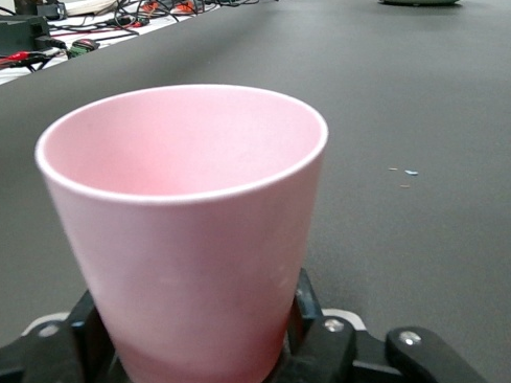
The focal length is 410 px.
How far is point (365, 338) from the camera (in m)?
0.114
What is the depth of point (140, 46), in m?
0.657
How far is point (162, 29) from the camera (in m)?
0.817
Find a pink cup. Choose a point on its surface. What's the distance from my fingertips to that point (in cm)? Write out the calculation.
Where the fingertips would meet: pixel (204, 305), depth ≈ 16.4 cm
Pink cup: pixel (183, 186), depth ≈ 14.7 cm
Ahead = object depth - fingertip depth = 14.7 - 16.4 = -1.7 cm
Right of the fingertips ≈ -0.7 cm
Down from the fingertips ≈ -5.0 cm
Distance = √(ahead² + right² + down²) = √((-1.7)² + (-0.7)² + (-5.0)²) = 5.3 cm
